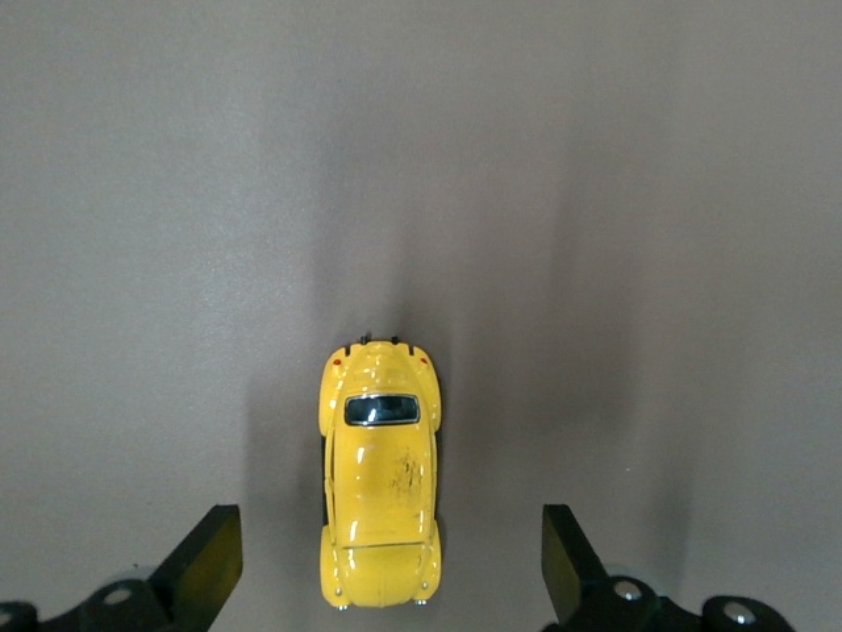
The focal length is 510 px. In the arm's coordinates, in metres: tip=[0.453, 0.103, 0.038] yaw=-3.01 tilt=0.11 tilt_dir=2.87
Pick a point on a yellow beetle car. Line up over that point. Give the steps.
Yellow beetle car: pixel (378, 495)
Where the gripper would land: (392, 510)
Error right in the picture ~ -0.004 m
Error up in the picture ~ 0.006 m
Picture right, in the arm's axes = (cos(yaw), sin(yaw)) = (cos(-3.01), sin(-3.01)) = (-0.991, -0.131)
Picture up, in the arm's axes = (-sin(yaw), cos(yaw)) = (0.131, -0.991)
Move = error right * picture right + error up * picture up = -0.004 * (-0.991, -0.131) + 0.006 * (0.131, -0.991) = (0.005, -0.005) m
Target = tip + move = (0.453, 0.103) + (0.005, -0.005) = (0.458, 0.098) m
Length of the move = sqrt(0.005**2 + (-0.005)**2) = 0.007 m
Lined up to begin with (within 0.02 m)? 0.007 < 0.02, so yes
